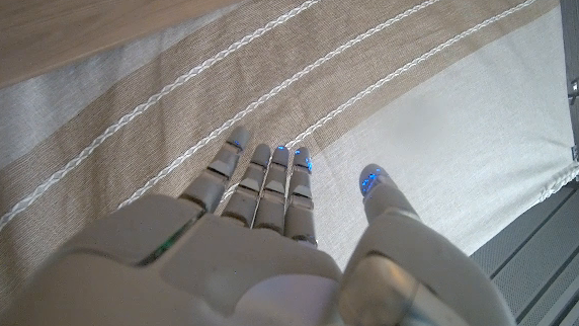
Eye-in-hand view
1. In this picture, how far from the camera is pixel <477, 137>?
~632 mm.
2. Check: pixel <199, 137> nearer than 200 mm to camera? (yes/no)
No.
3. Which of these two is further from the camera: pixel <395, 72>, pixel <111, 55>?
Pixel <395, 72>.
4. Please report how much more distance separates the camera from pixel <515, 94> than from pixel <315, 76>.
~172 mm.
